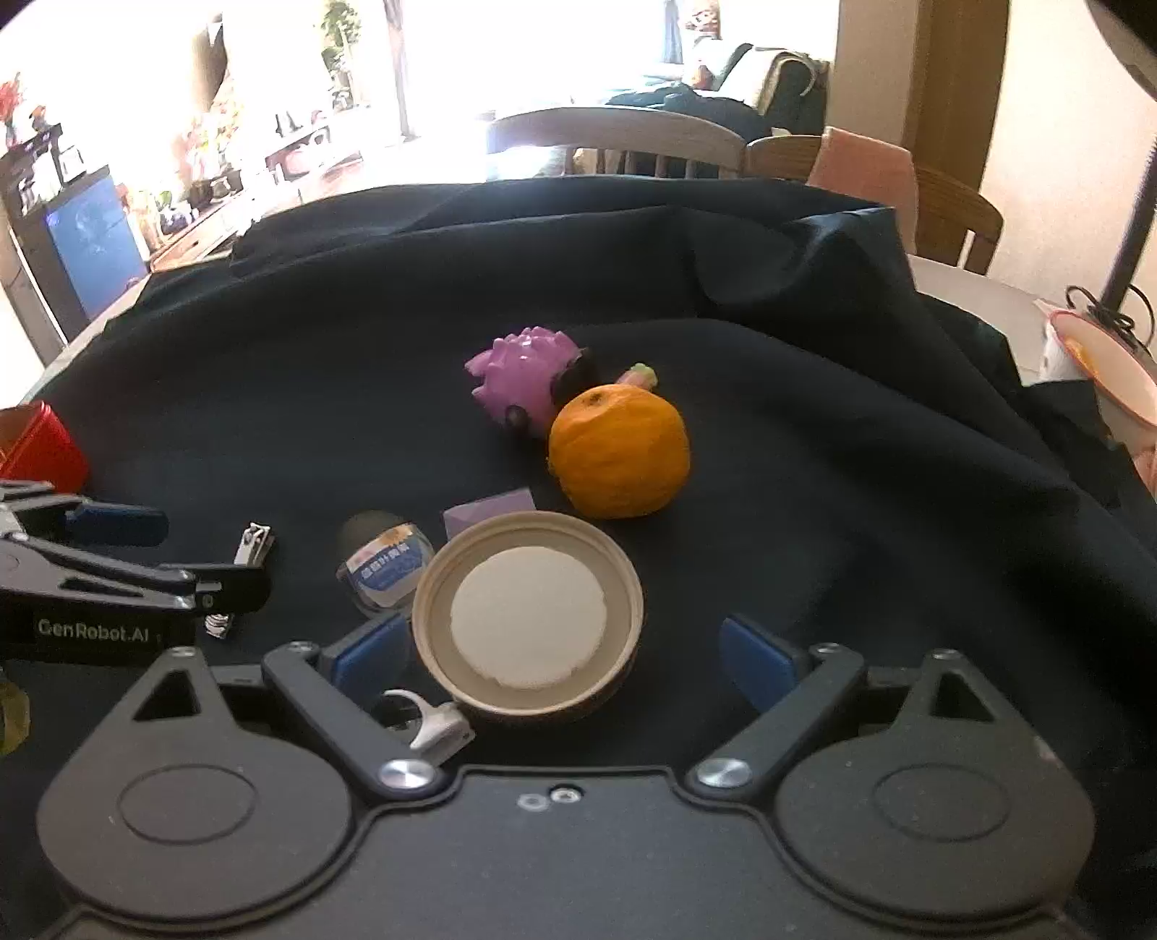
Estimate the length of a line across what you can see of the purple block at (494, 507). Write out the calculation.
Real size ≈ 3.7 cm
Edge pixels: (445, 526), (531, 494)
Apparent size = √((531 − 445)² + (526 − 494)²) = 92 px
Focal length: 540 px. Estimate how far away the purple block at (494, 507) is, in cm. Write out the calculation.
Depth = focal length × real size / apparent size = 540 × 3.7 / 92 = 21.7 cm
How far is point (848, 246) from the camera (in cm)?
22.3
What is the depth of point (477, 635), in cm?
17.2
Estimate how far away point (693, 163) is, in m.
0.745
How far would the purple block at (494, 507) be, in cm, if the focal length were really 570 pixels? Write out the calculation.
Depth = focal length × real size / apparent size = 570 × 3.7 / 92 = 22.9 cm
